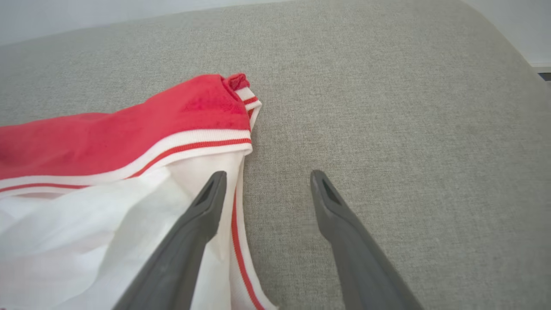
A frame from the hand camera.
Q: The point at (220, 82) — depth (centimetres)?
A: 13.2 centimetres
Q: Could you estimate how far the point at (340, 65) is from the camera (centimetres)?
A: 18.5 centimetres
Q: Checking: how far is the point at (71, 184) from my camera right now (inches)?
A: 5.1 inches
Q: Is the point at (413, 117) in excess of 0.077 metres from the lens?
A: yep
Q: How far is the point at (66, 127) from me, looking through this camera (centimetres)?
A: 14.7 centimetres
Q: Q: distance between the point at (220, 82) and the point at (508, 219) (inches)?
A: 7.7 inches
